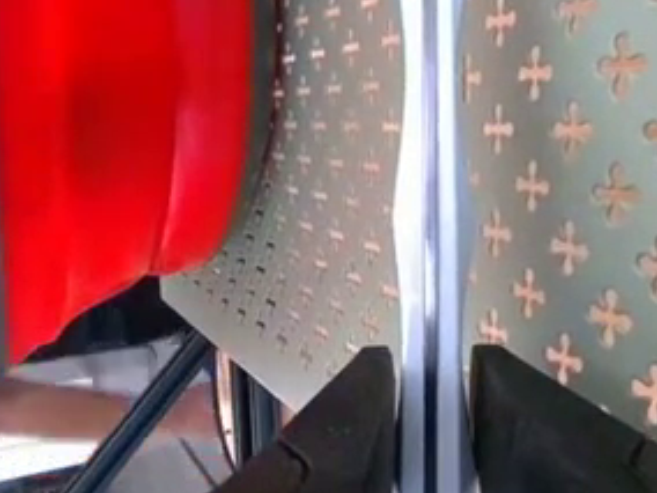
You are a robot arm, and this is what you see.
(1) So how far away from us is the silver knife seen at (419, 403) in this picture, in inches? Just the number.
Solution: 4
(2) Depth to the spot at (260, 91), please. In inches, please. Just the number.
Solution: 7
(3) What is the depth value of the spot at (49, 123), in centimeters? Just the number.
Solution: 14
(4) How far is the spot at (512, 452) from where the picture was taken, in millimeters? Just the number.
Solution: 83
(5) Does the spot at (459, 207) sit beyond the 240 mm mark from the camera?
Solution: No.
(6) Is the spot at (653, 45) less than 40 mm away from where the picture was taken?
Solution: No.
